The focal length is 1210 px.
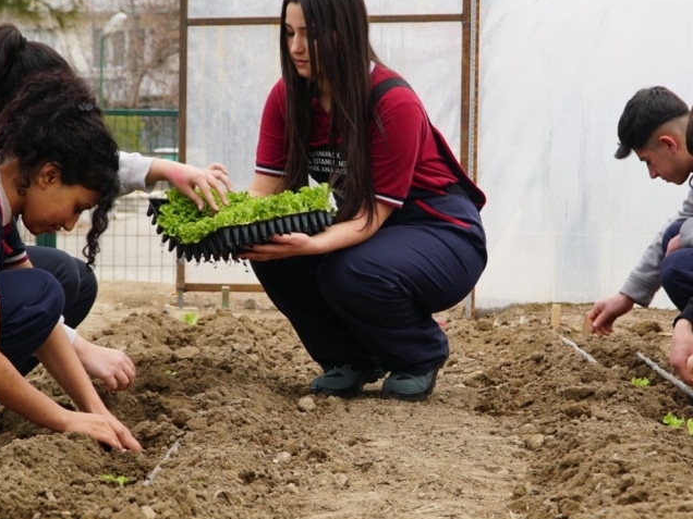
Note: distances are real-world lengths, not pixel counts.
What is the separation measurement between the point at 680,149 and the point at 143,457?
2.50 meters

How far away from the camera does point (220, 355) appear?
5336mm

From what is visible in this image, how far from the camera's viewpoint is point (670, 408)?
14.0 ft

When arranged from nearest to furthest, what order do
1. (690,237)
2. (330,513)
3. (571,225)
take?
(330,513) → (690,237) → (571,225)

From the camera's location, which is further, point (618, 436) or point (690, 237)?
point (690, 237)

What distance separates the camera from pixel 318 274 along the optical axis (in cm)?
443

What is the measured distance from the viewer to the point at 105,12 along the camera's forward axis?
3425 cm

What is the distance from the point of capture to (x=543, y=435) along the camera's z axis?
3963mm

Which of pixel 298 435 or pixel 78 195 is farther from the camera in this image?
pixel 298 435

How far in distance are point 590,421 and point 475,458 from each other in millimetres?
478

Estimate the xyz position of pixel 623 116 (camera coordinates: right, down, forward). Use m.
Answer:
(1.11, -0.57, 4.81)

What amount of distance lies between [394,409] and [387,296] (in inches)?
16.5

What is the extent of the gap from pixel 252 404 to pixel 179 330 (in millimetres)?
1963

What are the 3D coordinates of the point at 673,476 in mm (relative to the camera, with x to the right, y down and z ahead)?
(824, 546, 3035)

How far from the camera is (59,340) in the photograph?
11.7ft

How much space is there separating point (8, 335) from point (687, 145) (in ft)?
7.67

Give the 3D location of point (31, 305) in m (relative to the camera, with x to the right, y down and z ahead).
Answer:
(-0.89, 0.13, 3.46)

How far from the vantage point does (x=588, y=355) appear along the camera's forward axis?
17.5ft

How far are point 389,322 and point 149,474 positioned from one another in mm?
1360

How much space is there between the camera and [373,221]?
4403 mm

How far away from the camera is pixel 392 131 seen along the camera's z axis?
4.34 m

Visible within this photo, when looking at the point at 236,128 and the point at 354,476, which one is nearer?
the point at 354,476

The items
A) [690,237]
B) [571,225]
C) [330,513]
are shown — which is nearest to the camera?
[330,513]
